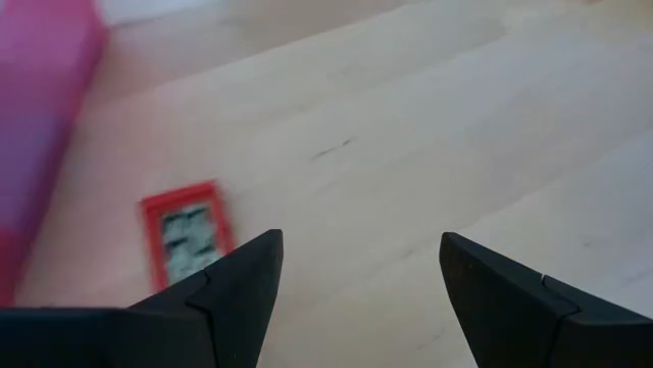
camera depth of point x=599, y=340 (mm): 50
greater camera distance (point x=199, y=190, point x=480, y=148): point x=480, y=148
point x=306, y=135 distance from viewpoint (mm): 178
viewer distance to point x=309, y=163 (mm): 173
